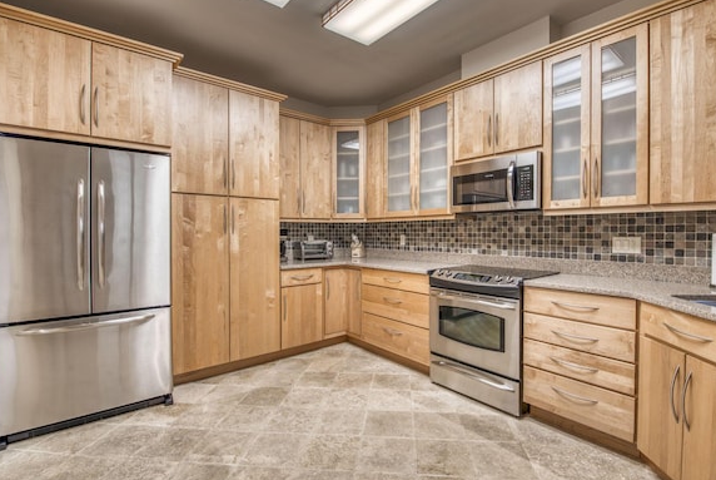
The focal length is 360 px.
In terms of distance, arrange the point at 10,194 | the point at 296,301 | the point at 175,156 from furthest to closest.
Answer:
the point at 296,301
the point at 175,156
the point at 10,194

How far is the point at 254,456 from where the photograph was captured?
1980mm

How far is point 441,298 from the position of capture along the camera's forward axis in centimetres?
280

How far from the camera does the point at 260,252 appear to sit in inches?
127

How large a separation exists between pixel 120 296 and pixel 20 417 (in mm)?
785

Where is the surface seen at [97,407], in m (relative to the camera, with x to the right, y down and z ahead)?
(-1.63, 1.05, 2.34)

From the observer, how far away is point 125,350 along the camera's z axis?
242 cm

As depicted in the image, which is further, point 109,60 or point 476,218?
point 476,218

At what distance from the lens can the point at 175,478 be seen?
5.98ft

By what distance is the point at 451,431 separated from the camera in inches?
85.9

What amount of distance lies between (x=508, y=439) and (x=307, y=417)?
123 cm

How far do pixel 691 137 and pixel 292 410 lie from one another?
285 centimetres

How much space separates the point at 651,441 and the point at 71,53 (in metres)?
3.82

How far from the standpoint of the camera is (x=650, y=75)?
76.9 inches

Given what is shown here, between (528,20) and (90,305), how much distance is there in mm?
3514

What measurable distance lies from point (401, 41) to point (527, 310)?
223 centimetres

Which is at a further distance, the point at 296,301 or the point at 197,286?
the point at 296,301

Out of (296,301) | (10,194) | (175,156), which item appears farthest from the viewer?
(296,301)

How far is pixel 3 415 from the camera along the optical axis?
6.81 feet

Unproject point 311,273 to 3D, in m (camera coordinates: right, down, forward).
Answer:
(-0.46, 0.33, 3.58)

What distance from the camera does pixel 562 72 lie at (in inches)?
92.0

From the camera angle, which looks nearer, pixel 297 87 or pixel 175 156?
pixel 175 156

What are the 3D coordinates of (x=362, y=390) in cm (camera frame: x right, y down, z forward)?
(4, 114, 276)
